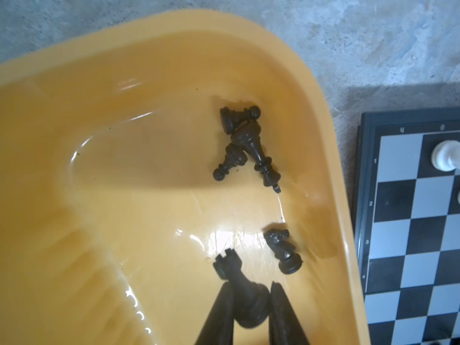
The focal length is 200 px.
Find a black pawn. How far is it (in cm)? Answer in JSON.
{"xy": [235, 158], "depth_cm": 13.0}
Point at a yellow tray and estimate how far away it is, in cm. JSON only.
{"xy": [103, 217], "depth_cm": 14.1}
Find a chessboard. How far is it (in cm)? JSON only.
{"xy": [457, 266], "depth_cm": 15.6}
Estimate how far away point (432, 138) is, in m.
0.13
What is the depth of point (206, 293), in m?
0.17
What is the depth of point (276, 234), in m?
0.15
